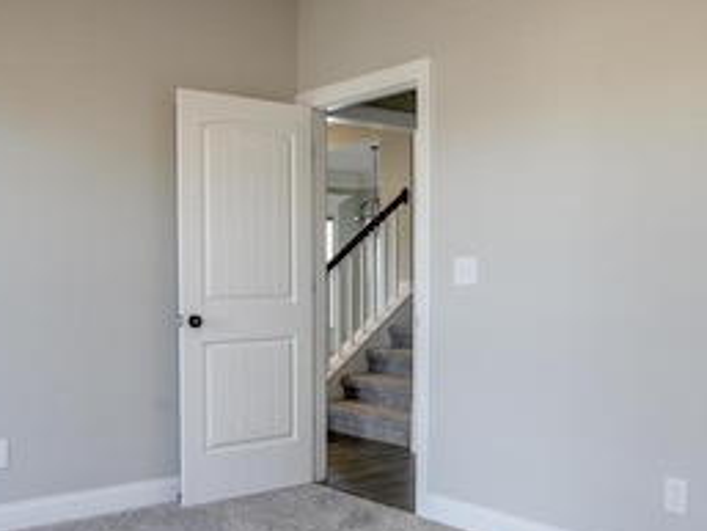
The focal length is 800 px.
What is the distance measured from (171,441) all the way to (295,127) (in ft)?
5.77

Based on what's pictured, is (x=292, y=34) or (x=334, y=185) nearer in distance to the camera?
(x=292, y=34)

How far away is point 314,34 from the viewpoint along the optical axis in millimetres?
4430

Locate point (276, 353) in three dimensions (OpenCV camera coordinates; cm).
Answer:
(-42, 47, 419)

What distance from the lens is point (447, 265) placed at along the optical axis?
369 centimetres

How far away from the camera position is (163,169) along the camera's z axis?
3943 millimetres

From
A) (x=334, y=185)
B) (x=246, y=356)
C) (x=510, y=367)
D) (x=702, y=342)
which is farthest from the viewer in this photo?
(x=334, y=185)

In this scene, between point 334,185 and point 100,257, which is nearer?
point 100,257

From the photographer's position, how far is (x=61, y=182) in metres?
3.59

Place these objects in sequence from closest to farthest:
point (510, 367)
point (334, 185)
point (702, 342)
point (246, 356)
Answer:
point (702, 342), point (510, 367), point (246, 356), point (334, 185)

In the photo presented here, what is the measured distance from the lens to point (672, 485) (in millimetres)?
2932

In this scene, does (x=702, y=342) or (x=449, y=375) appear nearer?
(x=702, y=342)

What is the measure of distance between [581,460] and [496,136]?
1.38m

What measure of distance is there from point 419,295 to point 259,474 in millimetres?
1266

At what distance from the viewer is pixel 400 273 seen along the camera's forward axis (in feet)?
22.0

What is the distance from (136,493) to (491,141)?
2324 mm

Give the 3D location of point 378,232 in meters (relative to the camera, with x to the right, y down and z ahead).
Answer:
(0.18, -0.26, 6.78)

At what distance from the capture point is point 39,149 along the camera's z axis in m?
3.52

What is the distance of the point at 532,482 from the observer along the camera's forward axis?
132 inches

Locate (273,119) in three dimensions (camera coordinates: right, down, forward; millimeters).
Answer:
(-432, -746, 4201)

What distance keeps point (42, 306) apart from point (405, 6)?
7.19ft

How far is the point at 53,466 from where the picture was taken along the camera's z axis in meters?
3.52

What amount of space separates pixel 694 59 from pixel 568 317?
101 cm
